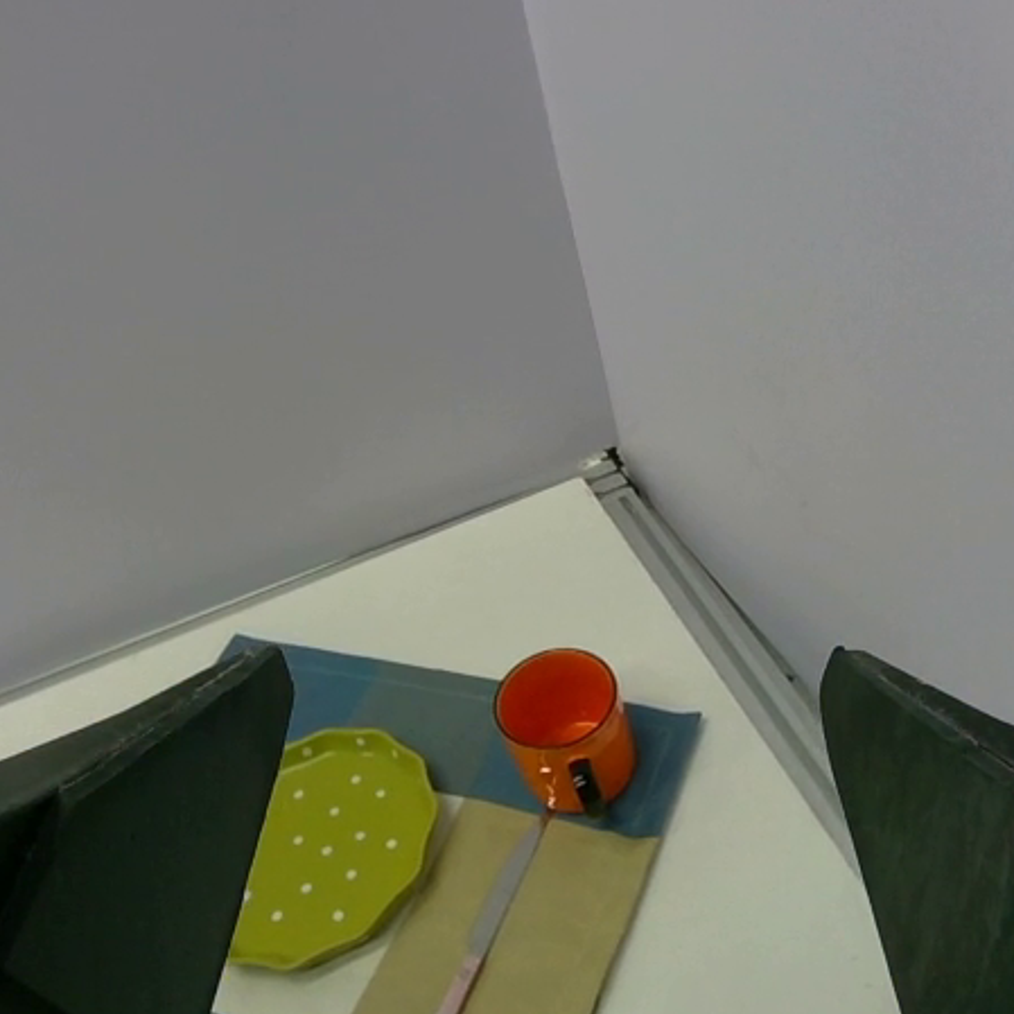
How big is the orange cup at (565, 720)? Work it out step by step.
Real span ~ 11.3 cm
Edges: (534, 655), (605, 804)
Span in the image = sqrt((605 - 534)**2 + (804 - 655)**2) = 165 px
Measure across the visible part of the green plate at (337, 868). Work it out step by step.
Real span ~ 18.1 cm
Edges: (309, 966), (375, 731)
Span in the image = sqrt((375 - 309)**2 + (966 - 731)**2) = 244 px
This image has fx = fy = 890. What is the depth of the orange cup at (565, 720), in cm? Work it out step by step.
Depth = focal length * real span / span in the image = 890 * 11.3 / 165 = 61.0 cm
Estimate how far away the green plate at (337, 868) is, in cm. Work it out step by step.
Depth = focal length * real span / span in the image = 890 * 18.1 / 244 = 66.0 cm
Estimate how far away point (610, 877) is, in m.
0.587
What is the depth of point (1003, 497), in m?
0.382
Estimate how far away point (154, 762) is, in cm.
10.2
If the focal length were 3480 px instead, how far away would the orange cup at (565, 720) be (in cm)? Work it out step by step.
Depth = focal length * real span / span in the image = 3480 * 11.3 / 165 = 238.3 cm
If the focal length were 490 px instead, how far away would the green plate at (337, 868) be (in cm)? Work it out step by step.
Depth = focal length * real span / span in the image = 490 * 18.1 / 244 = 36.3 cm
